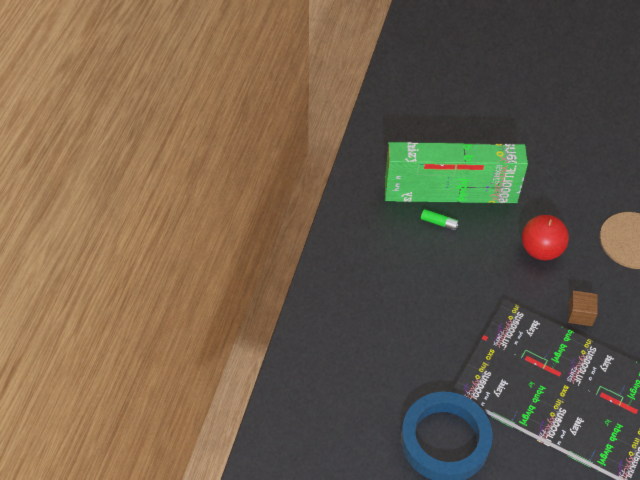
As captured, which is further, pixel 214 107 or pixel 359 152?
pixel 214 107

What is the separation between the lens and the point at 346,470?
119.9cm

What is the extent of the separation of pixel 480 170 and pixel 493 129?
16.1 centimetres

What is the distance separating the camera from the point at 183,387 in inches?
72.50

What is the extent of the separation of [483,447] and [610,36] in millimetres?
774

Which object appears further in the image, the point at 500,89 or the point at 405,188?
the point at 500,89

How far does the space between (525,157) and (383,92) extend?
28.3cm

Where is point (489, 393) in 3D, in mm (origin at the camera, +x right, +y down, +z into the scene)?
(207, 187, 1246)

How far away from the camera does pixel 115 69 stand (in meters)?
1.190

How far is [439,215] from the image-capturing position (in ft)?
4.607

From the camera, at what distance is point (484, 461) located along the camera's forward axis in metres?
1.195

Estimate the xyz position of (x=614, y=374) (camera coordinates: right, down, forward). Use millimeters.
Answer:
(364, 166, 1263)

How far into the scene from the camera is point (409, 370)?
1.278 metres

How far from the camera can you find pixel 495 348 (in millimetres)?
1283

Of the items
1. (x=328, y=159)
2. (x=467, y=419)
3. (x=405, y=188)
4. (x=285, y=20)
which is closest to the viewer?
(x=467, y=419)

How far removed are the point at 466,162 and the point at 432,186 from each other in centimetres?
6.5

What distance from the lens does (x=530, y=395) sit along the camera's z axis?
1245 millimetres
